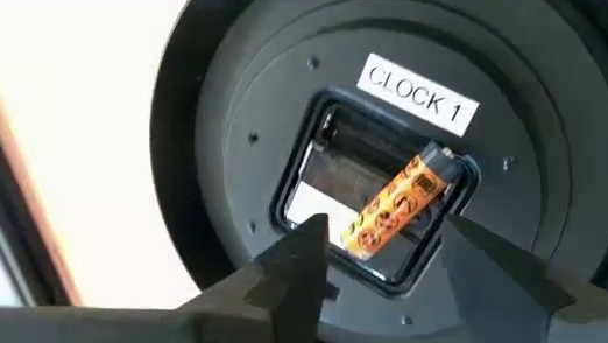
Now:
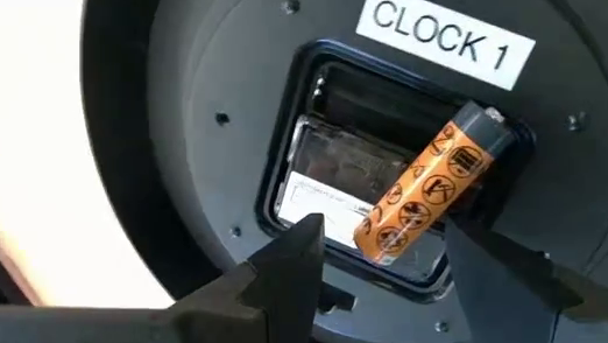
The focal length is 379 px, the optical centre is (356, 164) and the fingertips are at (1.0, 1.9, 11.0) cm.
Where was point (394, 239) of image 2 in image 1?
[370, 239]
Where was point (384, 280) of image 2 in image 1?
[363, 277]
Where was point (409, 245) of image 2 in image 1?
[382, 245]
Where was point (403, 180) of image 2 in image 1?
[381, 195]
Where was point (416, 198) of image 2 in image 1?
[388, 209]
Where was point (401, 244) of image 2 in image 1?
[375, 243]
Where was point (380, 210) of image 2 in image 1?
[362, 217]
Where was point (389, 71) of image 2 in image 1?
[377, 116]
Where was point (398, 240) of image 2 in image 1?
[374, 240]
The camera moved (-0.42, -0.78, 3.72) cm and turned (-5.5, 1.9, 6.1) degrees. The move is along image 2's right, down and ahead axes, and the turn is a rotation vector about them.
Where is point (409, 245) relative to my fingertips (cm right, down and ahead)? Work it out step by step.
In image 1: (382, 245)
Lens distortion: small
With the camera's turn undone = (382, 245) rotated by (5.5, -1.9, -6.1) degrees = (376, 205)
Disparity in y = 205 - 245 = -40 px
Pixels from centre = 205 - 164 = 41 px
Depth = (focal length * move down - pixels from centre * move ahead) / disparity = (379 * (-0.78) - 41 * 3.72) / (-40) = (-295.62 - 152.52) / (-40) = -448.14 / (-40) = 11.2 cm
Right of the camera = (x - centre x) * depth / focal length = (409 - 356) * 11.2 / 379 = 1.6 cm
Down from the camera = (y - centre y) * depth / focal length = (245 - 164) * 11.2 / 379 = 2.4 cm
From the fingertips = (right, down, depth) - fingertips = (1.6, 2.4, 11.2) - (1.0, 1.9, 11.0) = (0.6, 0.5, 0.2) cm
Between the fingers? yes
